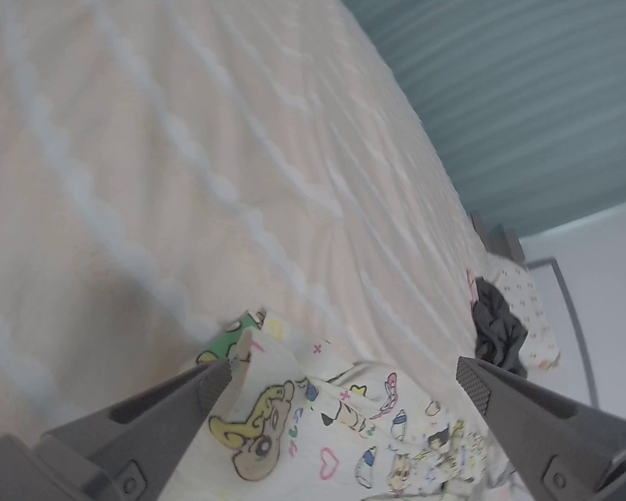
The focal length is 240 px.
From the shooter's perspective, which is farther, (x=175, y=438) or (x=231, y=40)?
(x=231, y=40)

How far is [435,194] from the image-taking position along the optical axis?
67.9 cm

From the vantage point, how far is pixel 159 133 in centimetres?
13.8

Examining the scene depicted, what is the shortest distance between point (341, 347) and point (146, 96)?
24.6 centimetres

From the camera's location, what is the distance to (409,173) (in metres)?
0.528

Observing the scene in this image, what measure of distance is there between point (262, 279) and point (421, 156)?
0.729 meters

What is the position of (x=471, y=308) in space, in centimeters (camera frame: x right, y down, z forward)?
(47.5, 18.1, 63.0)

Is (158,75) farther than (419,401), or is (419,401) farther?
(419,401)

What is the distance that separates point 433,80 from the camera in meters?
1.028

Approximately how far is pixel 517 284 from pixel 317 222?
146.0 centimetres

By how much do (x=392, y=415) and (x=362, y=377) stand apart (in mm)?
81

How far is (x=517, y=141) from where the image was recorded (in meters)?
1.036

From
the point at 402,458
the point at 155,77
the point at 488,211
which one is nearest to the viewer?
the point at 155,77

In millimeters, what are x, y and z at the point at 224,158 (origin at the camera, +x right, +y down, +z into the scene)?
(-68, -68, 172)

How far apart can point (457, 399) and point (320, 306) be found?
1.304ft

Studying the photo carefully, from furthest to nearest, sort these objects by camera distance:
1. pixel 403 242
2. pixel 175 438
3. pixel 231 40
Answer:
pixel 403 242 > pixel 231 40 > pixel 175 438

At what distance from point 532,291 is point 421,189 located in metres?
1.201

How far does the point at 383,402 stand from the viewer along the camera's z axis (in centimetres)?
17.5

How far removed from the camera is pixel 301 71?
0.916 ft

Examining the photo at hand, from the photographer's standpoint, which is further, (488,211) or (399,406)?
(488,211)

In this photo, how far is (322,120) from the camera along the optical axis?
0.291m

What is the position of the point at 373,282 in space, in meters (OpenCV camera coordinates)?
(0.069, 0.037, 0.274)

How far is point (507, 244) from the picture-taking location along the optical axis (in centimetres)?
141.9
